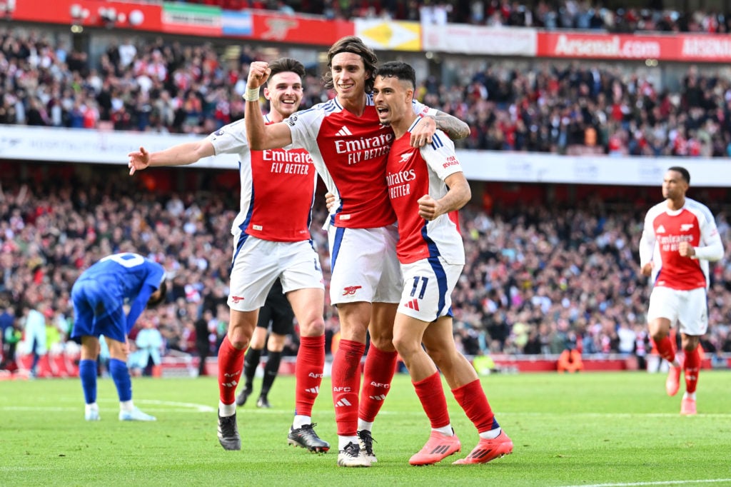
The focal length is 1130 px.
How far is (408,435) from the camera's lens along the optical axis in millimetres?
9836

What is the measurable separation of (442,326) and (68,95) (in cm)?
2623

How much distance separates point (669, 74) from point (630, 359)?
17.2 m

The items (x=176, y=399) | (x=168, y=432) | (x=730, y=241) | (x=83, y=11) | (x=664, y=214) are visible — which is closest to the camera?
(x=168, y=432)

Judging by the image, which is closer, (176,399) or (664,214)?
(664,214)

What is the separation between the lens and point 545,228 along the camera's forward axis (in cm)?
3978

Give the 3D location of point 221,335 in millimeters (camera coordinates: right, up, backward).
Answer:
(-3607, -2318, -28234)

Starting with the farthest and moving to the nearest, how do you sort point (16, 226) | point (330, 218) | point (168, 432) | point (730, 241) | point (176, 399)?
point (730, 241) → point (16, 226) → point (176, 399) → point (168, 432) → point (330, 218)

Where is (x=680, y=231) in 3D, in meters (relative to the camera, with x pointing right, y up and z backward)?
(3.68, 0.15, -13.16)

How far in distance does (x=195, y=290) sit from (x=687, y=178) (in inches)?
722

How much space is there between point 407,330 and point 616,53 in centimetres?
3881

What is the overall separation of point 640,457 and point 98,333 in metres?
6.47

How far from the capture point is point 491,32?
42156mm

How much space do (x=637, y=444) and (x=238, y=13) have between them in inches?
1222

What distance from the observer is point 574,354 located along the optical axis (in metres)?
31.2

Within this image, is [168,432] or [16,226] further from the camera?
[16,226]

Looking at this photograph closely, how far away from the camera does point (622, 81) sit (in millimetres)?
43375

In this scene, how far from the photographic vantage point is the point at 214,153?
26.8 feet

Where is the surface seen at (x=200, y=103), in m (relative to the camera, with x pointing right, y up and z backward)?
(-4.99, 4.23, -33.97)

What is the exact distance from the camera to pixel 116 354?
39.2 ft

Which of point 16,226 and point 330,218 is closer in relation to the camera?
point 330,218

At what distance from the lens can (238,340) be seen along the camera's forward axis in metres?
8.80

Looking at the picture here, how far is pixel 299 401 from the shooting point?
834cm
